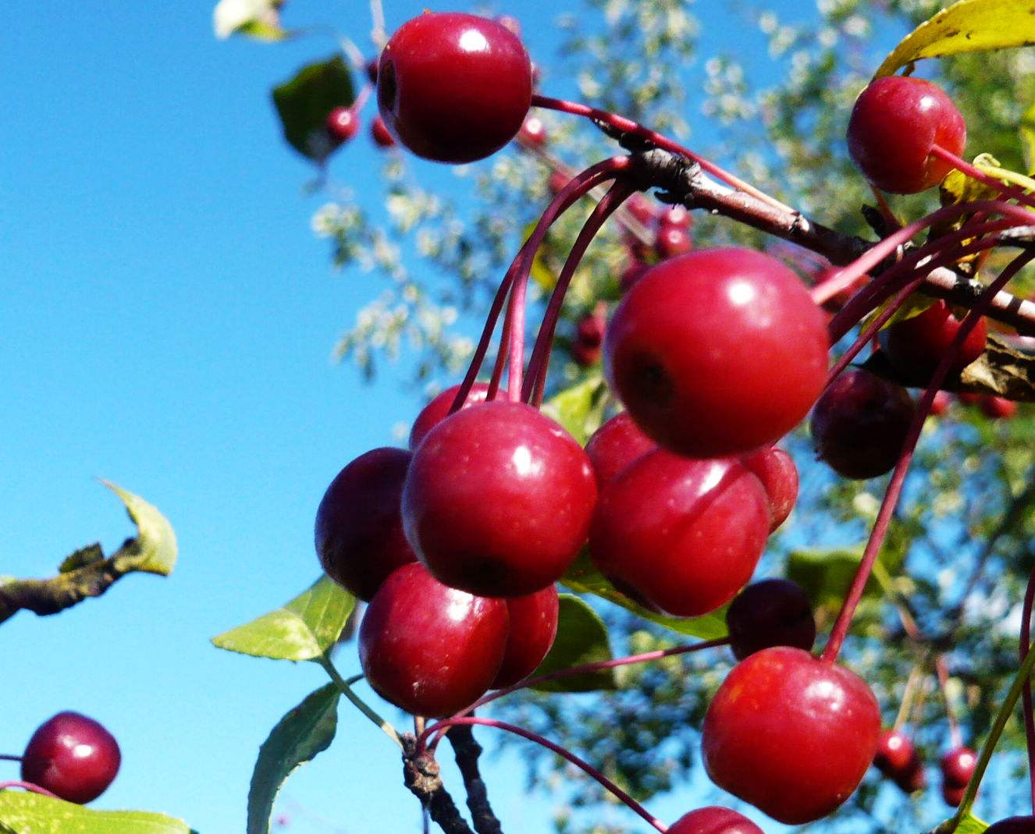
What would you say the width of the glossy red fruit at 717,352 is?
17 millimeters
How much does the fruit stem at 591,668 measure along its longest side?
35 millimeters
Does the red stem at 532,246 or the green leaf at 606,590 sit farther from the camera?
The green leaf
